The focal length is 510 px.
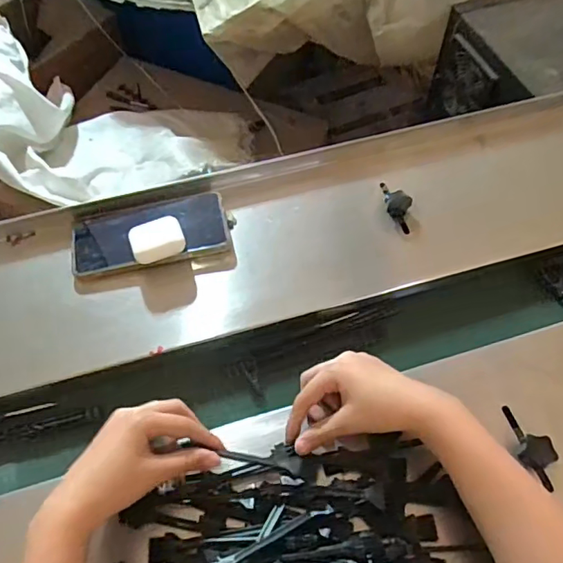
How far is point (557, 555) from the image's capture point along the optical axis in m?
0.331

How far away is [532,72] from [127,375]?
0.669 metres

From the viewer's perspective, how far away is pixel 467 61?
79.8 cm

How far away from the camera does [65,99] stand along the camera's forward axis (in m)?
1.097

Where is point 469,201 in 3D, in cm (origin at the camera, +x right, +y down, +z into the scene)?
(21.0, -8.9, 57.3)

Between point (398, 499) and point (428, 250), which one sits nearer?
point (398, 499)

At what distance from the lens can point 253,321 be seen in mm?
507

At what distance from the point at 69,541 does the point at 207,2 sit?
83.2 cm

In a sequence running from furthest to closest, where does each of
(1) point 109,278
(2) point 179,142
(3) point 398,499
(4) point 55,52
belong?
(4) point 55,52 > (2) point 179,142 > (1) point 109,278 > (3) point 398,499

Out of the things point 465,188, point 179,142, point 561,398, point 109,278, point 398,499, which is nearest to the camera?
point 398,499

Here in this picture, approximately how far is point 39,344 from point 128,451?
0.614 ft

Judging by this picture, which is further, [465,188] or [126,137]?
[126,137]

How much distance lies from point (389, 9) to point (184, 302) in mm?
670

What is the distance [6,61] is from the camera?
100.4 centimetres

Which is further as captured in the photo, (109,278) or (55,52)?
(55,52)

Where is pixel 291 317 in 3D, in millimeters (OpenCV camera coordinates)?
(10, 36, 513)

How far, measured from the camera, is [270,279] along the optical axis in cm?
52.4

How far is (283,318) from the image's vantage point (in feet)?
1.677

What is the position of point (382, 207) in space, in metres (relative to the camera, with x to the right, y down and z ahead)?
(0.110, -0.080, 0.553)

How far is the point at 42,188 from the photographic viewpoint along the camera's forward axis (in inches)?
38.48

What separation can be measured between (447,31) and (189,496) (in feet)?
2.651

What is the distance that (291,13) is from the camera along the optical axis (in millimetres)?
843

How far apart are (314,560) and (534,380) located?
260 mm
